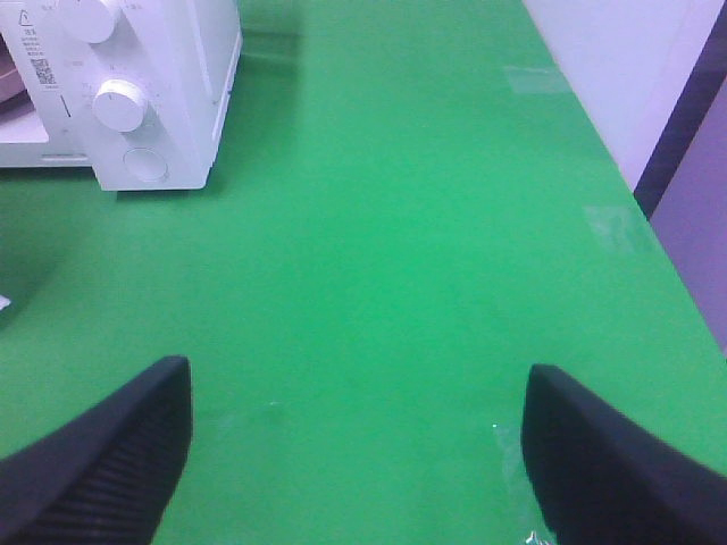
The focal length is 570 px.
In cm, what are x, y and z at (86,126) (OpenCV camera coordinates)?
(-22.1, -9.9, 45.7)

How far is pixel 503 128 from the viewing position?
0.60 meters

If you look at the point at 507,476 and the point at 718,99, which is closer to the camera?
the point at 507,476

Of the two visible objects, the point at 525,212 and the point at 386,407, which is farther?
the point at 525,212

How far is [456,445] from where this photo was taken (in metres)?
0.37

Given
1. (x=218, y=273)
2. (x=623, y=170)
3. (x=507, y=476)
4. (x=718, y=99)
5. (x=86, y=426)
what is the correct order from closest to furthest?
(x=86, y=426), (x=507, y=476), (x=218, y=273), (x=623, y=170), (x=718, y=99)

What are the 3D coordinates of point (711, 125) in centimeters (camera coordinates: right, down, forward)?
(66.5, -24.1, 109.7)

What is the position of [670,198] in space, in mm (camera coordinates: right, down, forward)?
(653, -113, 1221)

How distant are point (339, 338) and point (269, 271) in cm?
8.7

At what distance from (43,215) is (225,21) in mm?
263

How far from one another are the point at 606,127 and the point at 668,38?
11.6cm

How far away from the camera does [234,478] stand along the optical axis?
0.35m

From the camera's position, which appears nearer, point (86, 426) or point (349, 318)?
point (86, 426)

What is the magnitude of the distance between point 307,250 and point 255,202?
0.254 feet

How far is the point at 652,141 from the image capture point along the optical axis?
56.0cm

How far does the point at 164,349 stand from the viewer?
41.3cm

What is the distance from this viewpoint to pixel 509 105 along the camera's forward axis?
2.076 ft

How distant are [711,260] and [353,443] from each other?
3.329ft

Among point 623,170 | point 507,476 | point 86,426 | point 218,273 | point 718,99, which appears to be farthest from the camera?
point 718,99

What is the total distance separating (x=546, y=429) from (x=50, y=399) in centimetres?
37.7

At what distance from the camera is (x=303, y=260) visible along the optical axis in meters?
0.47

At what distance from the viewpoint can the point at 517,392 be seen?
1.298ft

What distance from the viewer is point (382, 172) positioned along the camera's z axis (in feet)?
1.81
